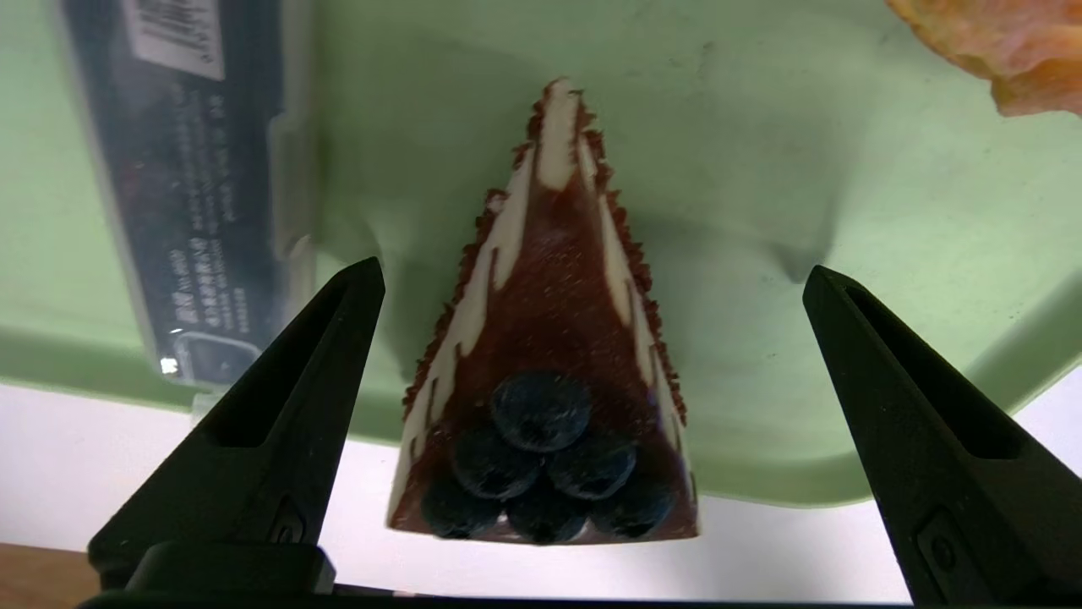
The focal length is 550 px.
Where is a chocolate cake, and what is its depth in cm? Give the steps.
Position in the image: (543, 459)
Endpoints: (543, 97), (543, 543)
Apparent span = 543 - 97 = 446 px
Actual span ~ 7.9 cm
Distance = focal length * actual span / apparent span = 550 * 7.9 / 446 = 9.7 cm
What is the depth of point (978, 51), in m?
0.071
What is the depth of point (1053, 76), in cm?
6.8
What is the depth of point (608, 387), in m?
0.082
